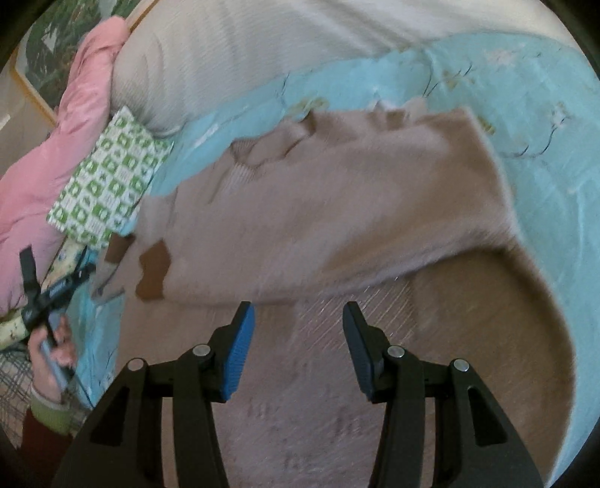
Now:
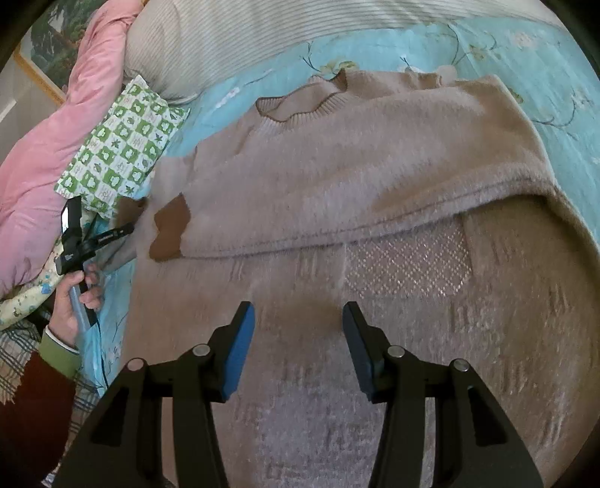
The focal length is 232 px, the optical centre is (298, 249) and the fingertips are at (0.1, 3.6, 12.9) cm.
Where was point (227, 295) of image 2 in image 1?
[202, 340]
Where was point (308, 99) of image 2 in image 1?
[277, 144]
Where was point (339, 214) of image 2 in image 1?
[294, 273]
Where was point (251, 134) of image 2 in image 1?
[226, 177]
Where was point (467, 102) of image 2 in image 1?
[431, 144]
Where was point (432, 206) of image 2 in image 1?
[379, 266]
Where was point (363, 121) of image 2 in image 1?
[325, 170]
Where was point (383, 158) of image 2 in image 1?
[339, 213]
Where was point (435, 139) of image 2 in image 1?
[393, 190]
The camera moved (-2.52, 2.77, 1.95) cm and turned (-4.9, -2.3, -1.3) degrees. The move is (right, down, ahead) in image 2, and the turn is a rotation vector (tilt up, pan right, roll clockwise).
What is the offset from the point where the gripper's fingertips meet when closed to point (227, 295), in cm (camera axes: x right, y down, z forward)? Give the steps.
In image 1: (202, 340)
Lens distortion: too large to triangulate
Depth ≈ 18.1 cm
Right of the camera ≈ -5.9 cm
Down from the camera ≈ 3.8 cm
From the fingertips = (right, down, depth) − fingertips = (-5.9, 3.8, 18.1) − (0.1, 3.6, 12.9) = (-6.0, 0.2, 5.2) cm
Would the fingertips close on that exact spot? no
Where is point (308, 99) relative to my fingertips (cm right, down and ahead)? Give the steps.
In image 1: (277, 144)
Lens distortion: too large to triangulate
Depth ≈ 24.5 cm
Right of the camera ≈ 1.2 cm
Down from the camera ≈ -18.7 cm
From the fingertips = (right, down, depth) − fingertips = (1.2, -18.7, 24.5) − (0.1, 3.6, 12.9) = (1.1, -22.3, 11.6) cm
Would the fingertips close on that exact spot? no
